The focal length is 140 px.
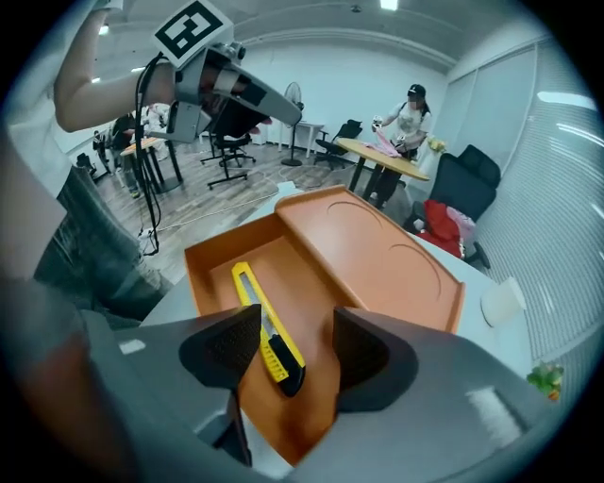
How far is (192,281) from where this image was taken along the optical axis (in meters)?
0.12

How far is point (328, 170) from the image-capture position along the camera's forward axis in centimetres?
246.3

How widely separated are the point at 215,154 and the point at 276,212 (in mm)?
3349

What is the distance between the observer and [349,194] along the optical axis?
23.4 centimetres

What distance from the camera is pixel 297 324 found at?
14.8cm

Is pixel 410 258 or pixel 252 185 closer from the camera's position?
pixel 410 258

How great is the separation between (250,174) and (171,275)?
1.75m

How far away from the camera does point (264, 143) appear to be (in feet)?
11.17

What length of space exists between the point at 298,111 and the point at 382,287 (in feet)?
0.67

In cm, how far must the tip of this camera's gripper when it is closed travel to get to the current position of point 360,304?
5.9

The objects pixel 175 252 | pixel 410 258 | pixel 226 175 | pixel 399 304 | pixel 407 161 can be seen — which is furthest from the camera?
pixel 226 175

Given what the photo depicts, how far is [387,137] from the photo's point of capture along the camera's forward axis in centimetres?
218.8

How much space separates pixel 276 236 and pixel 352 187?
1.69 m

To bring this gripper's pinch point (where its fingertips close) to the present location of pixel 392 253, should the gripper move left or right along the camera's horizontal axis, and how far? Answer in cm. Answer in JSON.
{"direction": "right", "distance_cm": 11.6}

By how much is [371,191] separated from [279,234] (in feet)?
4.37

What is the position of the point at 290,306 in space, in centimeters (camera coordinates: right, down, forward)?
(-1.2, 8.2, 16.2)

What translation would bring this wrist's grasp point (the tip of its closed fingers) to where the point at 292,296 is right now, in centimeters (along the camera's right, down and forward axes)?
(-0.3, 2.0, 6.3)

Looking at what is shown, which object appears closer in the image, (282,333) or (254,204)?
(282,333)

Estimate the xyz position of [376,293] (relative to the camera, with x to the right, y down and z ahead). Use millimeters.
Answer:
(69, 51, 116)

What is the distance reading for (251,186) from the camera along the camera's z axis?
5.827 feet

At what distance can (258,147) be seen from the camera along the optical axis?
311.3cm

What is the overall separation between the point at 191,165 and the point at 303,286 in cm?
324.9

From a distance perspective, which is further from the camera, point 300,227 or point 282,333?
point 300,227

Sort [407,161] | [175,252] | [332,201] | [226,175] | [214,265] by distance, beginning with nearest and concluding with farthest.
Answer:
1. [214,265]
2. [332,201]
3. [175,252]
4. [407,161]
5. [226,175]

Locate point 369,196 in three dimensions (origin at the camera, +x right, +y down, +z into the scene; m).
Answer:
(0.684, -0.409, 1.296)

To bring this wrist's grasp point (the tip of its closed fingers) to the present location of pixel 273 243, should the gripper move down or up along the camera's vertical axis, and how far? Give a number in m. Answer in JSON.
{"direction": "up", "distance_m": 0.044}

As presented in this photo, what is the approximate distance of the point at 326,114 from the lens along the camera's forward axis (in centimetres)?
246.0
